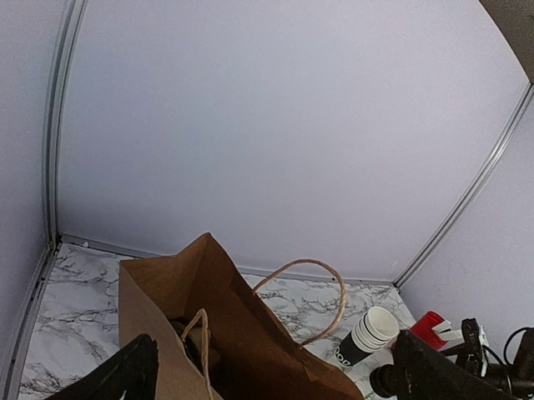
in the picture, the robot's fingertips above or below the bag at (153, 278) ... below
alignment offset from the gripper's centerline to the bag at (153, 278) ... 139 millimetres to the left, 114 millimetres down
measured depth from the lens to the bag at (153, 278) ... 299 millimetres
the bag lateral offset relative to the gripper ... 139 millimetres to the left
